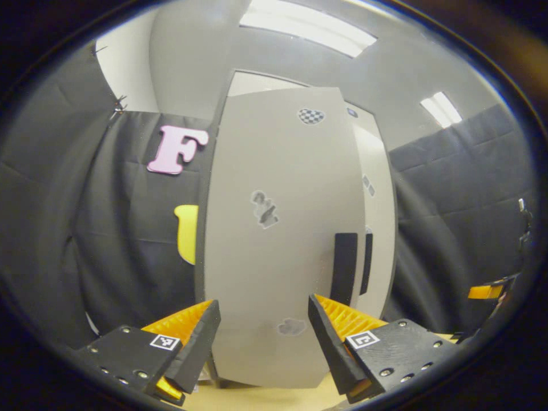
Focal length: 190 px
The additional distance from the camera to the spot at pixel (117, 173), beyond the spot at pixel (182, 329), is 566 mm.
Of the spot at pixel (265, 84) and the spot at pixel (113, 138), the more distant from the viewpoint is the spot at pixel (113, 138).
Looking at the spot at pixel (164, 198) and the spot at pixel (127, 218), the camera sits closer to the spot at pixel (127, 218).
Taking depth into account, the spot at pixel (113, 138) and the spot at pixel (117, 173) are 251 mm apart.
